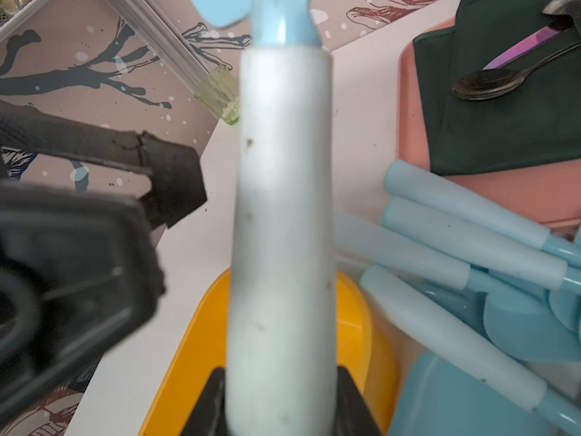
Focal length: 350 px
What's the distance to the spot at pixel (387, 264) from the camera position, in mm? 237 millimeters
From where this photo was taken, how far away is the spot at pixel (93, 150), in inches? 3.7 inches
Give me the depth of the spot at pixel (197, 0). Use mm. 68 millimeters
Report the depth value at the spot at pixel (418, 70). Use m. 0.374 meters
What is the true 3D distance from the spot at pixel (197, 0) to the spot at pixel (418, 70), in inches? 14.2 inches
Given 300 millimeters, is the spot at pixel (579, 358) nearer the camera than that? Yes
